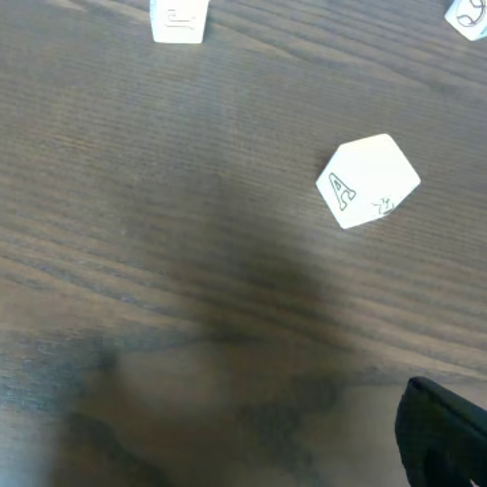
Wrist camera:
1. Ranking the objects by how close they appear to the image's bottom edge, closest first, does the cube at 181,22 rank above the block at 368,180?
No
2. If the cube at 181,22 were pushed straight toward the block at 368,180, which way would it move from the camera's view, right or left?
Right
